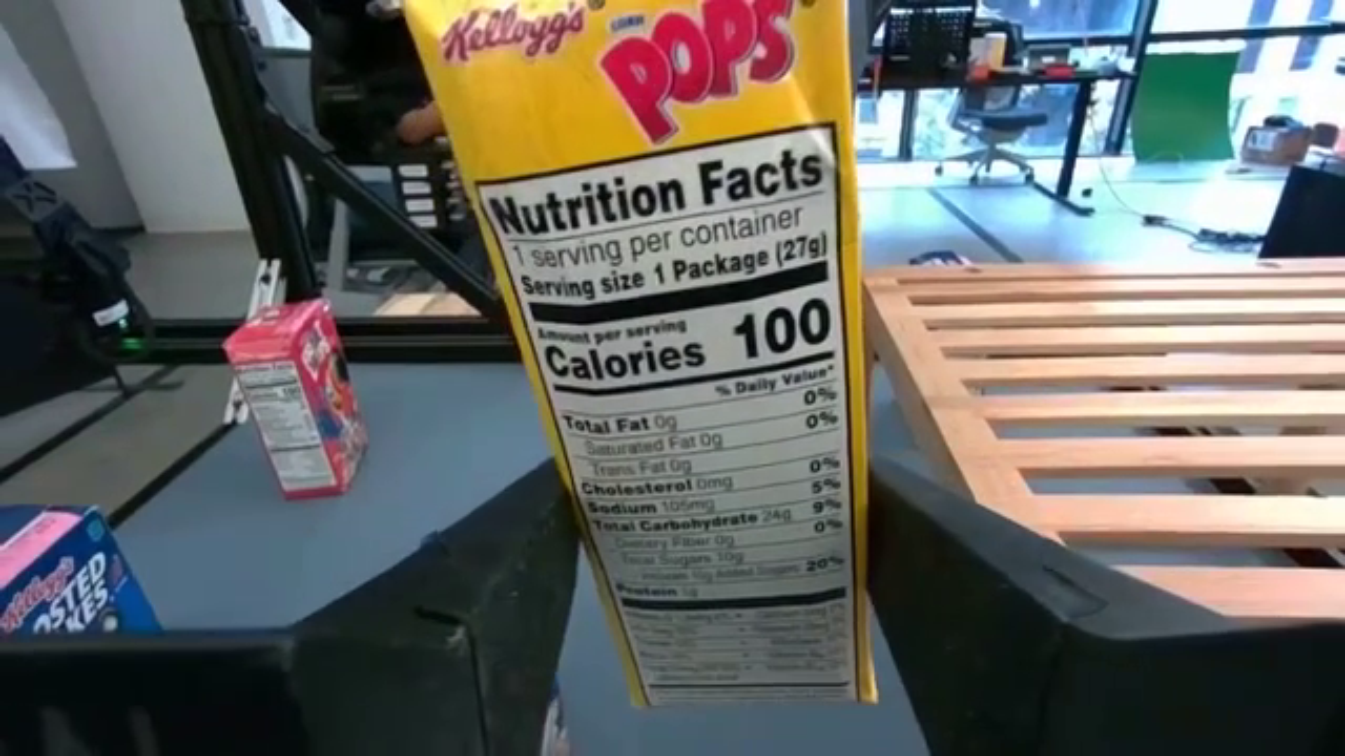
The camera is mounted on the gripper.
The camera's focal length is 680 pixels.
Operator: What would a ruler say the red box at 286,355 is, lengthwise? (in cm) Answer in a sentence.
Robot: It's about 13.4 cm long.
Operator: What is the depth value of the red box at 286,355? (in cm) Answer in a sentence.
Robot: It's roughly 42.2 cm from the lens.
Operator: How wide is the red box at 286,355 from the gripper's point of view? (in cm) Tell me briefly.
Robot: 6.8 cm, roughly.
